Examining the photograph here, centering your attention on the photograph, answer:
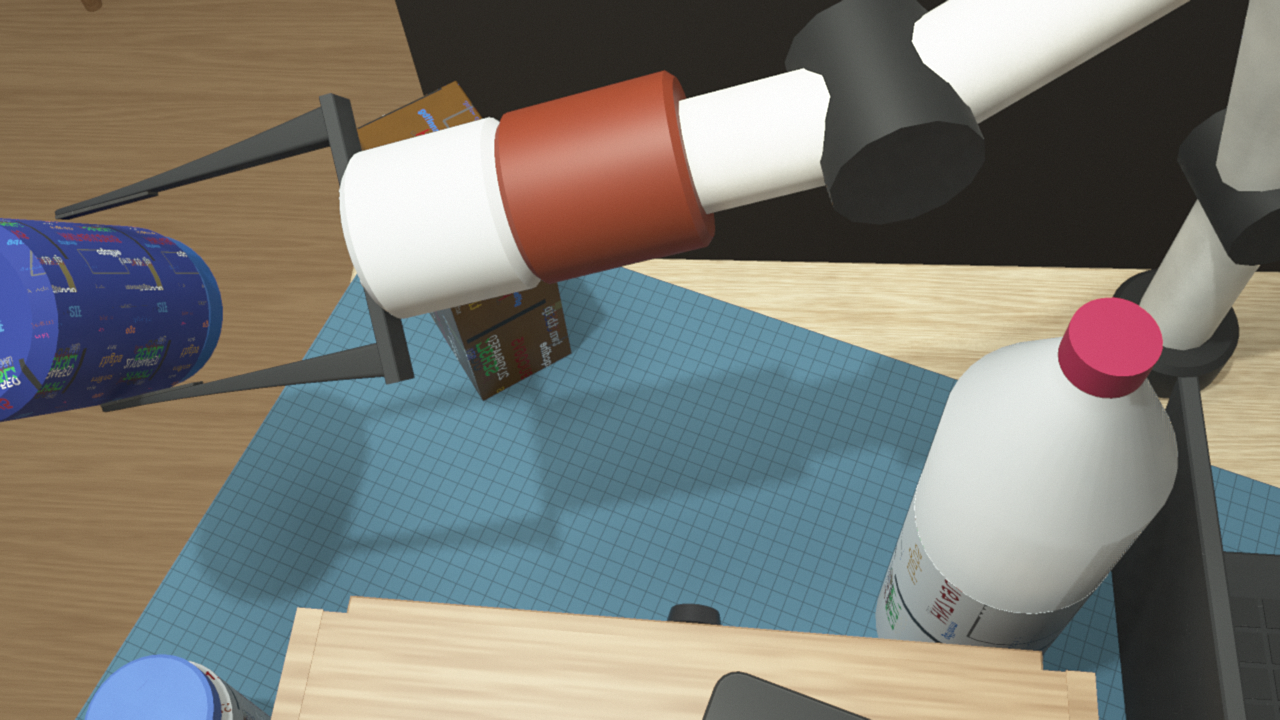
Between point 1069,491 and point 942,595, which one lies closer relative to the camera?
point 1069,491

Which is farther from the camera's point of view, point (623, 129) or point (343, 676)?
point (343, 676)

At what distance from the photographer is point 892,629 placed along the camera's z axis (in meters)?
0.645

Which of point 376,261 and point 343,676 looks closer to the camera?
point 376,261

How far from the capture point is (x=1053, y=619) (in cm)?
54.3

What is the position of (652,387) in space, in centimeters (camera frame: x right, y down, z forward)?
(0.8, 1.7, 76.6)

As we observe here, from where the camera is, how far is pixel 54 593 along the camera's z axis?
1.573 m

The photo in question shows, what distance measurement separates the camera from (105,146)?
192.2 centimetres

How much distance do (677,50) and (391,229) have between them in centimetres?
56.1

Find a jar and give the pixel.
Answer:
(98, 315)

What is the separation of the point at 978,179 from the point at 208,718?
77.9 centimetres

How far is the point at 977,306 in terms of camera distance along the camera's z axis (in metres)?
0.783

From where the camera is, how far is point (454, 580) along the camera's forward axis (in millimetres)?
713

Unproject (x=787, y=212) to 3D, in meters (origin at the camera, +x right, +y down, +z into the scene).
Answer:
(0.134, -0.134, 1.144)

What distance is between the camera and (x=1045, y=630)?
0.557 metres

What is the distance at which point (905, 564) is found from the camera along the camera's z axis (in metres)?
0.585

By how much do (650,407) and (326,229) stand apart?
3.872 feet

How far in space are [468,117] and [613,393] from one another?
0.192 metres
